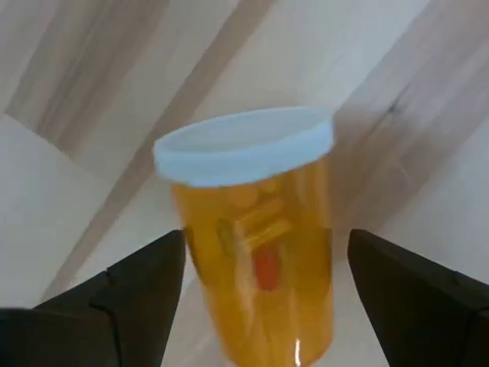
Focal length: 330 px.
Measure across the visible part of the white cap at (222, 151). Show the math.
True size ≈ 5.3 cm
Opposite edges: (156, 163), (332, 132)
Apparent size = √((332 - 156)² + (163 - 132)²) = 179 px
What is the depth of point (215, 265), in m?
0.10
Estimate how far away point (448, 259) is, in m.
0.12
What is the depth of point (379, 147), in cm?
10.7
